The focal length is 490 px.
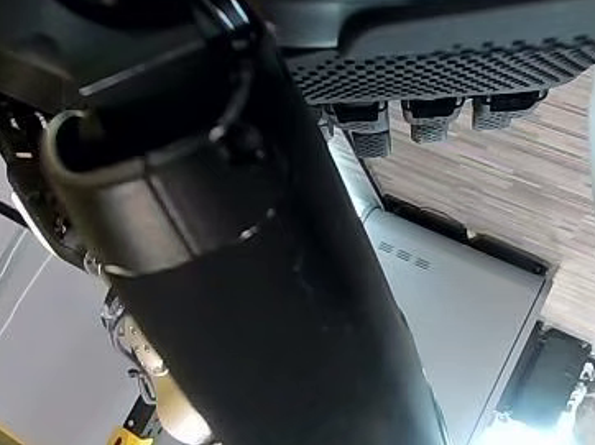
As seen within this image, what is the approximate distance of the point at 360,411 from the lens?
72 millimetres

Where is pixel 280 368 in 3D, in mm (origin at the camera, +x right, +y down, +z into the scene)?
(-2, 21, 71)

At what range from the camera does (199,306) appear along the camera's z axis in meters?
0.068

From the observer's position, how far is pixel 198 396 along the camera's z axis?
0.075 meters

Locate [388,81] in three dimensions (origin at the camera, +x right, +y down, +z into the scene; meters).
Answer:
(0.015, -0.023, 0.083)

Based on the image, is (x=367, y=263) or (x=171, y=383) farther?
(x=171, y=383)

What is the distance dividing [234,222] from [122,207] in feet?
0.040

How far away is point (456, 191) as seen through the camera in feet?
4.736

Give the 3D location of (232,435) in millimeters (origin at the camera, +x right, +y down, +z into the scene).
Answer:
(-10, 32, 75)

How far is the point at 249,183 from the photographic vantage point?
61 millimetres

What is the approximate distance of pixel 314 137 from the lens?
0.069 metres

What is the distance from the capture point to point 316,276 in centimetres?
6.9

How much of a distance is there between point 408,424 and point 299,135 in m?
0.048

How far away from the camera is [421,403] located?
7.9 cm

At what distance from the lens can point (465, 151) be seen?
1230 mm

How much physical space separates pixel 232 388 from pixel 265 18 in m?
0.048

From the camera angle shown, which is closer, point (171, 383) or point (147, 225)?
point (147, 225)

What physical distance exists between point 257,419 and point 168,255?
0.027m

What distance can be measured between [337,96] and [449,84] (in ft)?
0.064

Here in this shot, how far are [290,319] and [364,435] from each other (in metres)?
0.022
